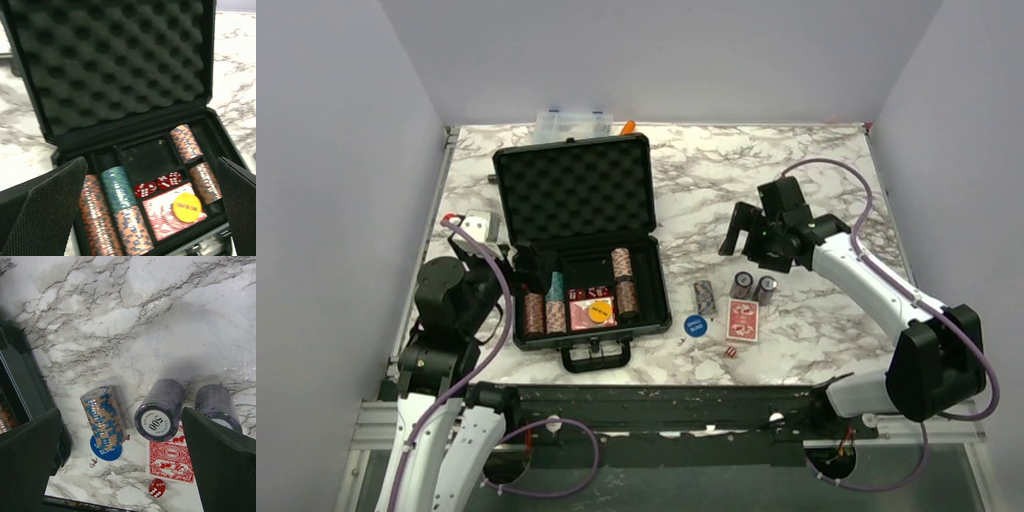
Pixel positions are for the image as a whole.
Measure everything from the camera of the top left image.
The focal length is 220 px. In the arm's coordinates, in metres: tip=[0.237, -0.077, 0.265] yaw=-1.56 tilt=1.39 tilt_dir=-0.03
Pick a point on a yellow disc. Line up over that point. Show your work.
Yellow disc: at (187, 207)
Spot straight below the gripper: (124, 212)
Gap right in the image ≈ 0.102 m
Gap up in the image ≈ 0.014 m
Image right, in the arm's axes = (cos(yaw), sin(yaw)) = (cos(-1.56), sin(-1.56)) = (0.011, -1.000)
Image up, in the arm's axes = (-sin(yaw), cos(yaw)) = (1.000, 0.011)
Move = gap right * image right + gap up * image up = 0.102 * (0.011, -1.000) + 0.014 * (1.000, 0.011) = (0.015, -0.102) m
Target = tip + move = (0.237, -0.077) + (0.015, -0.102) = (0.252, -0.179) m
Distance to move = sqrt(0.015^2 + (-0.102)^2) = 0.103 m
Lined up before the move (within 0.02 m)? 0.103 >= 0.02, so no
